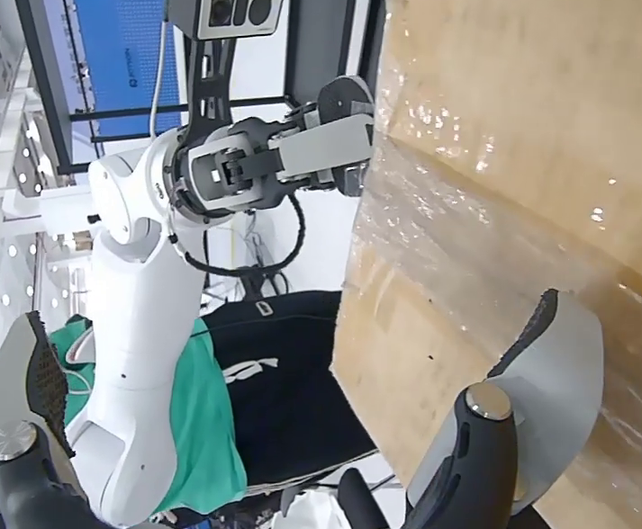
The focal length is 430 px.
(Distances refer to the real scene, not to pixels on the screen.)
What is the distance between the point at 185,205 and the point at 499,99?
0.748 ft

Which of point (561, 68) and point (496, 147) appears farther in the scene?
point (496, 147)

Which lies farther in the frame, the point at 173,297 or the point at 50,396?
the point at 173,297

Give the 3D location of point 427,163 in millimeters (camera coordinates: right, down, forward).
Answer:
(32, -32, 142)

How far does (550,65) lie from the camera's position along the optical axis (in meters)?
0.10

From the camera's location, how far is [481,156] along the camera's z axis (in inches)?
4.77

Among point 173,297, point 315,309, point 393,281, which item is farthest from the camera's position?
point 315,309

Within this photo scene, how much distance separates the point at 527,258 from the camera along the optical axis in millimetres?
116

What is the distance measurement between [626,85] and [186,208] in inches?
10.24

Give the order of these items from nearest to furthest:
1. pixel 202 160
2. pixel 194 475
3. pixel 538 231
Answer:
pixel 538 231 < pixel 202 160 < pixel 194 475

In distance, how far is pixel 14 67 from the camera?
4.90 metres

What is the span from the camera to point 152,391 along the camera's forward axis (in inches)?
16.20

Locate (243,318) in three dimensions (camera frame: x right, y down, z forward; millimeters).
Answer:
(-155, 103, 778)

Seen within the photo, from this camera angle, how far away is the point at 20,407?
0.08 meters

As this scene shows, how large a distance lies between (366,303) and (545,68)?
123 mm

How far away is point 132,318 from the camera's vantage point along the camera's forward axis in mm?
368

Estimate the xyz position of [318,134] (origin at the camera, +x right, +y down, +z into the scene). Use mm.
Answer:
(-5, -60, 206)

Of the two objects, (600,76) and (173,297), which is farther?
(173,297)

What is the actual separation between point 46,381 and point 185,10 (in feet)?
0.71

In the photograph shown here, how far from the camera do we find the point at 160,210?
307 millimetres

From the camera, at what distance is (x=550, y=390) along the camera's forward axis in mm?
79

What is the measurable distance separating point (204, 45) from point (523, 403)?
0.26 m

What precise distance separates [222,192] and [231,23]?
98 mm
